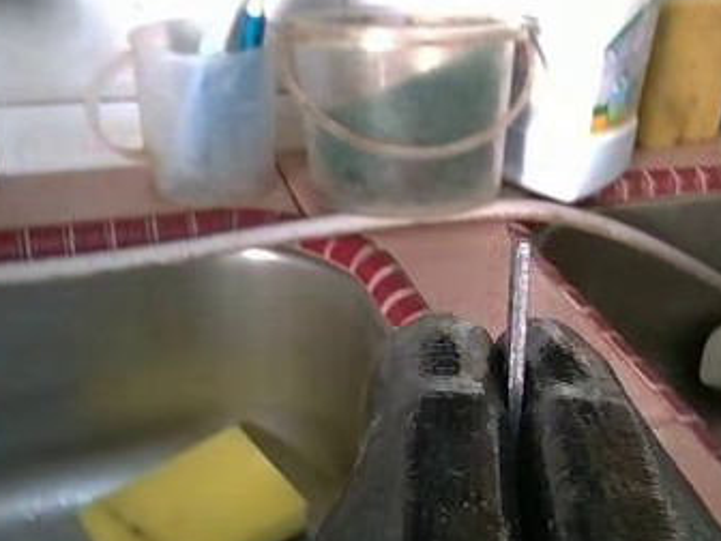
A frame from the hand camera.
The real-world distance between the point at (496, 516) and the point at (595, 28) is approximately 40 centimeters.
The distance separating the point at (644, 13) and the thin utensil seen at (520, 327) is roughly 40 centimeters.
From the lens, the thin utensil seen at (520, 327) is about 9 centimeters away.
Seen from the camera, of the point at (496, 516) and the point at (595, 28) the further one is the point at (595, 28).
